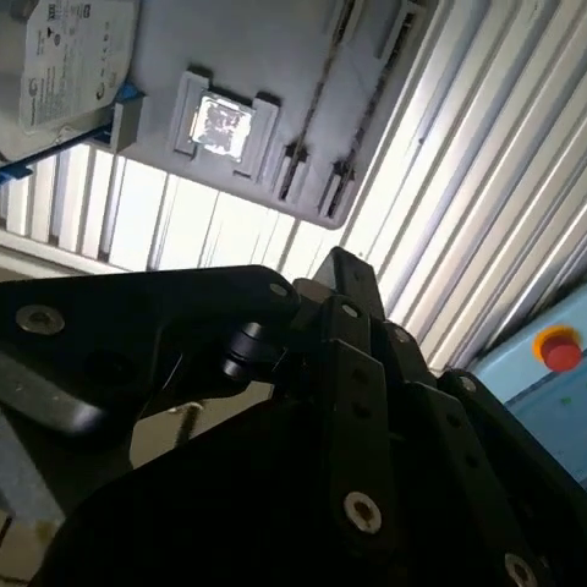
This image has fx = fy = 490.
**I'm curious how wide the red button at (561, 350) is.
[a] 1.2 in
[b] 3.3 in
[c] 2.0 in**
[a]

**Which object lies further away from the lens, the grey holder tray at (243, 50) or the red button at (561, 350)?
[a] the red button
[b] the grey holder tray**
[a]

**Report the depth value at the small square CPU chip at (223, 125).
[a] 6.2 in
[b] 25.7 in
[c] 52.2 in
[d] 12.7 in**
[d]

